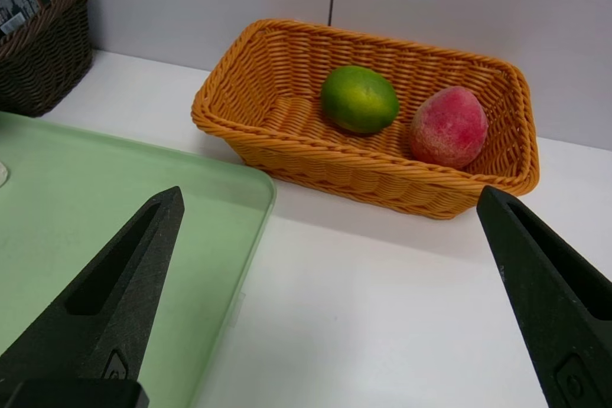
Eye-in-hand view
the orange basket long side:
291 mm
